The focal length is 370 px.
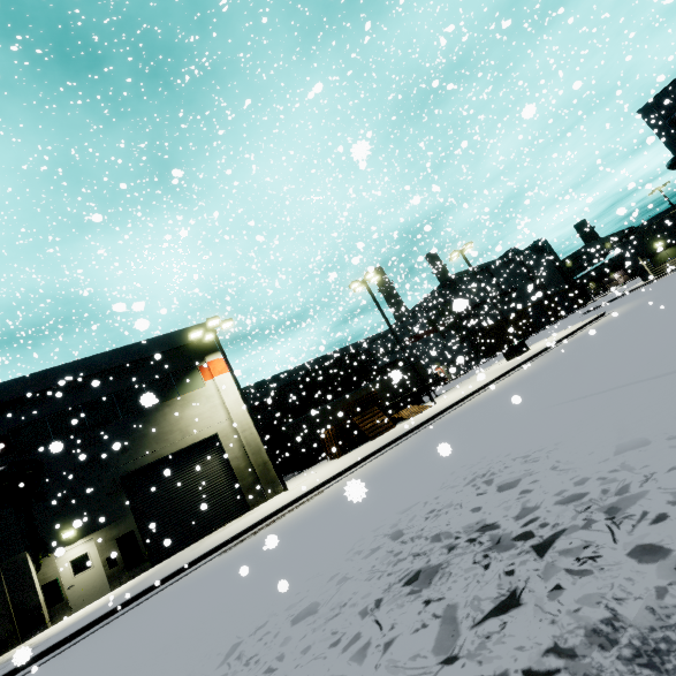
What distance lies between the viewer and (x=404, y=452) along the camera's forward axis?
44.8ft

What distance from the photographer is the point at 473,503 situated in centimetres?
557

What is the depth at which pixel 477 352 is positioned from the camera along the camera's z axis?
60.9 metres

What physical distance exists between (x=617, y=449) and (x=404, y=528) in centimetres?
326

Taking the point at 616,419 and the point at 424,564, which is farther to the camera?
the point at 616,419

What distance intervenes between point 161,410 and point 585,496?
65.2 feet

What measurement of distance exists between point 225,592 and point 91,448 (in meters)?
14.0

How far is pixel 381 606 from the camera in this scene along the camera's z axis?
4.00 m

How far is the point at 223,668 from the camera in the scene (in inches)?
174

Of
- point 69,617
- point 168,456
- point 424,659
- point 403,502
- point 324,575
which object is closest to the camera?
point 424,659

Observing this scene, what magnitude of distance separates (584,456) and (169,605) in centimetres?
990

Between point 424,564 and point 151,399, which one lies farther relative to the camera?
point 424,564

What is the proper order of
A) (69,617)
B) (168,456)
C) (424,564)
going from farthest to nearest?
1. (168,456)
2. (69,617)
3. (424,564)

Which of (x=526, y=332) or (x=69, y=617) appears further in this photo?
(x=526, y=332)

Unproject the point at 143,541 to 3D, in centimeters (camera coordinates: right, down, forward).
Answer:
(-923, 969, 1693)

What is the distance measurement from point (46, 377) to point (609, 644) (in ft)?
74.2

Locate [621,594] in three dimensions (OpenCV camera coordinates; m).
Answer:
(2.00, 1.83, 2.63)

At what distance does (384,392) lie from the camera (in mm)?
33213

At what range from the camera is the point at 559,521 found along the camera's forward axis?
3.93m

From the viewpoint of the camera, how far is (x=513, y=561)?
3645 mm

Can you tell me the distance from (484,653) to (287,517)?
11.1m

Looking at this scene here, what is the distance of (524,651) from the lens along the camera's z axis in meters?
2.56

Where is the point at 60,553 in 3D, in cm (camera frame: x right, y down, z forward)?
(-386, 300, 493)
